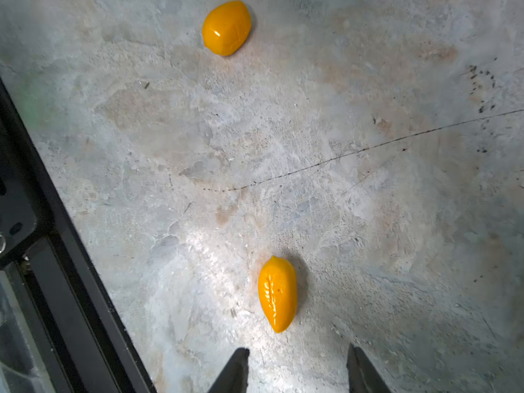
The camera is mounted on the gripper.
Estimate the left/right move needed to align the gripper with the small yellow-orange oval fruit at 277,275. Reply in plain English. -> About 9 mm left.
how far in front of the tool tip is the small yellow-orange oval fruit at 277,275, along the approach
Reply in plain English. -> The small yellow-orange oval fruit at 277,275: 53 mm.
